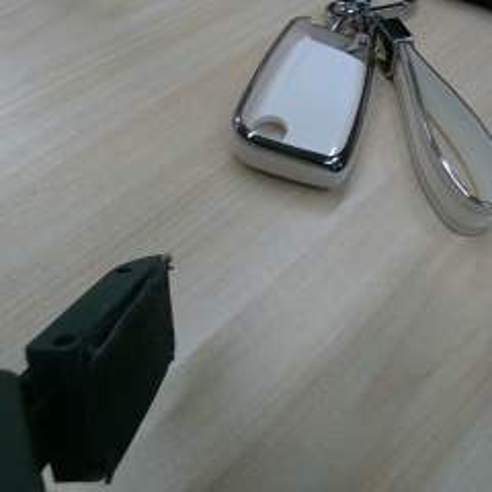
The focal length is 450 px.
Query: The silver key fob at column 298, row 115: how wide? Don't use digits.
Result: four centimetres
